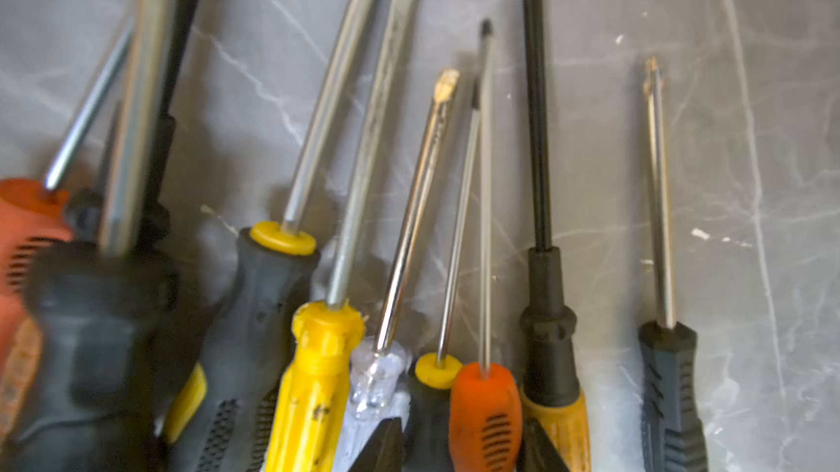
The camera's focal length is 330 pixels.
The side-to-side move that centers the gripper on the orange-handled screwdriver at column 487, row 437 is 0.9 cm to the right.
